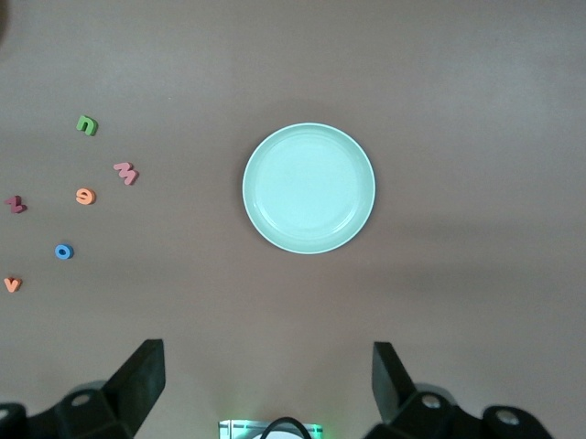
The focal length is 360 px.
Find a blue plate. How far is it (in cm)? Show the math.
Pixel: (308, 185)
Edges: (243, 188), (374, 188)
Apparent span = 374 - 243 = 131 px
Actual span ≈ 19.8 cm
Depth = focal length · actual span / apparent span = 360 · 19.8 / 131 = 54.4 cm
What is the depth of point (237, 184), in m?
0.556
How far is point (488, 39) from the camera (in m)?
0.500
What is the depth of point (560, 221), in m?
0.561
